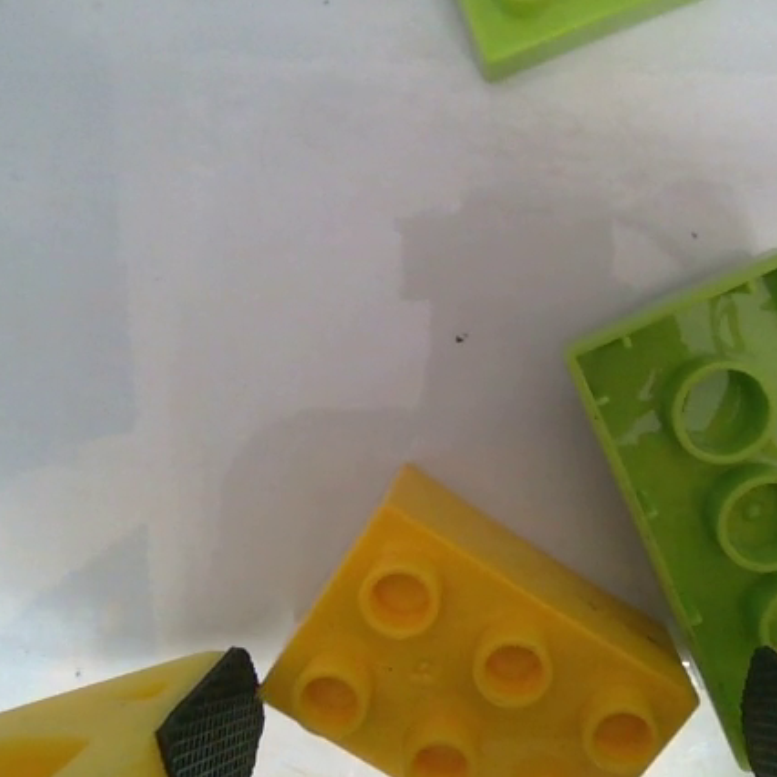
**Question:** Which would survive longer if the image were gradually cropped from the right: the upturned green brick at (761, 511) or the yellow six-stud brick at (487, 673)?
**Answer:** the yellow six-stud brick

**Question:** Measuring horizontal pixel position from the image's left edge, is the upturned green brick at (761, 511) nearer to that edge than the yellow six-stud brick at (487, 673)?
**Answer:** no

